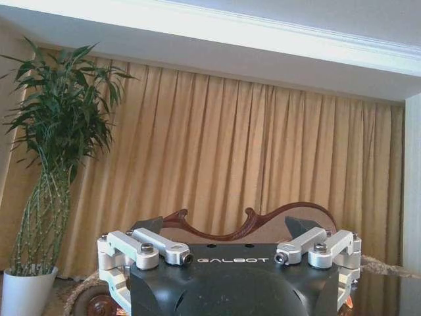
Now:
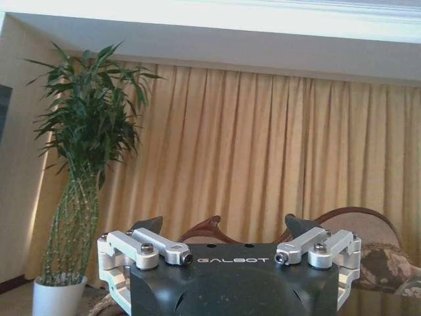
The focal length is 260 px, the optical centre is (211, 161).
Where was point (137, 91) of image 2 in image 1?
[110, 90]
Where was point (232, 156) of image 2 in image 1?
[199, 154]
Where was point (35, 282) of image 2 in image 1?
[5, 273]
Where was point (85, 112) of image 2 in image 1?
[59, 108]
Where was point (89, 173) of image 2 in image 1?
[61, 168]
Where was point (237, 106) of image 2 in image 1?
[205, 108]
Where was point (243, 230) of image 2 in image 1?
[207, 221]
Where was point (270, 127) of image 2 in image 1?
[234, 128]
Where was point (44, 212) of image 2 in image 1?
[9, 205]
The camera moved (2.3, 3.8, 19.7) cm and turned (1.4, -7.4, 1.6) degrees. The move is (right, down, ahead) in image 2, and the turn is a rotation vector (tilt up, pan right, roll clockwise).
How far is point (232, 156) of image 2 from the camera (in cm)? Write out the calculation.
In image 1: (199, 154)
Lens distortion: small
With the camera's turn undone = (199, 154) rotated by (-1.4, 7.4, -1.6) degrees = (233, 160)
Disparity in y = 160 - 156 = 4 px, too small to triangulate
Depth ≈ 256.0 cm
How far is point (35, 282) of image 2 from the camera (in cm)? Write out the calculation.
In image 1: (5, 273)
Lens distortion: small
With the camera's turn undone = (5, 273) rotated by (-1.4, 7.4, -1.6) degrees = (56, 275)
Disparity in x = 56 - 35 = 21 px
Pixels from centre = 56 - 211 = -155 px
Depth = (focal length × move right - pixels from centre × move ahead) / disparity = (260 × 2.3 - (-155) × 19.7) / 21 = (598 - (-3053.5)) / 21 = 3651.5 / 21 = 173.9 cm
